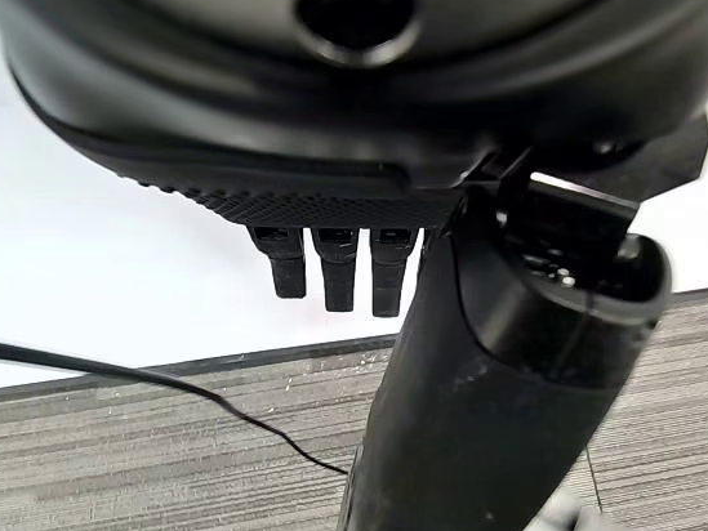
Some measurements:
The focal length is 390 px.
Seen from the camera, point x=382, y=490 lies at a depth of 78 mm.
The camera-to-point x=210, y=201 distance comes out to 77 mm.
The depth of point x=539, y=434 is 59 mm.
